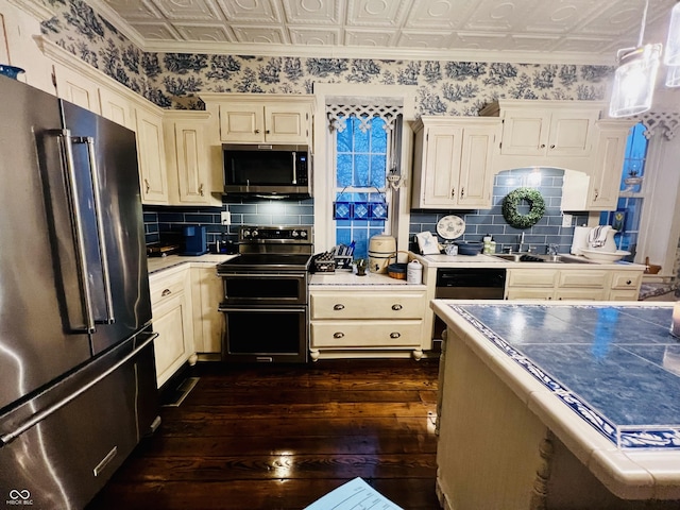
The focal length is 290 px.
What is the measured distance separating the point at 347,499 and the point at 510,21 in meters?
3.36

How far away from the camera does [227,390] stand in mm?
2170

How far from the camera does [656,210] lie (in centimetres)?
294

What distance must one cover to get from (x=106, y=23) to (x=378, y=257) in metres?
2.91

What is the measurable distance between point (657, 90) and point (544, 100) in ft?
4.07

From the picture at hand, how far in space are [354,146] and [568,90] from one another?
216 cm

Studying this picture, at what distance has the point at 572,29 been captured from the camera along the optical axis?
2375mm

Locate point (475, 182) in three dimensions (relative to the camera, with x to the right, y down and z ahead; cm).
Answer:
(125, -67, 266)

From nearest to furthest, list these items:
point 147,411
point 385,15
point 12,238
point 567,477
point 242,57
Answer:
point 567,477, point 12,238, point 147,411, point 385,15, point 242,57

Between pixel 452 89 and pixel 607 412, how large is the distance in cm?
300

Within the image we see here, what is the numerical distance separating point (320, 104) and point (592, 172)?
2598 mm

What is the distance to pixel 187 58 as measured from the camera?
107 inches

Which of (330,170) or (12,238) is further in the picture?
(330,170)

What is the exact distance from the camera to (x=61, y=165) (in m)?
1.09

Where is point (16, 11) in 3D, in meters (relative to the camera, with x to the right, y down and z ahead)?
(-1.35, -1.02, 1.21)

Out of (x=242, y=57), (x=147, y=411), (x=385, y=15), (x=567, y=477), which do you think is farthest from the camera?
(x=242, y=57)

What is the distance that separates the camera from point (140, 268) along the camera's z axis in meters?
1.59

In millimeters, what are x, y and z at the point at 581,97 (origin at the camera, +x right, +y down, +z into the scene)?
(2375, -1550, 2840)

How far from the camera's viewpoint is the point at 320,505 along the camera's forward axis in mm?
1189

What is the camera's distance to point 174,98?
2.77 m

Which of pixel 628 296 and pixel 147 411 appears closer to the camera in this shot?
pixel 147 411

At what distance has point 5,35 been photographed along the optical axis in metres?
1.19

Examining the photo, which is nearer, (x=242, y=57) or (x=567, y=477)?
(x=567, y=477)
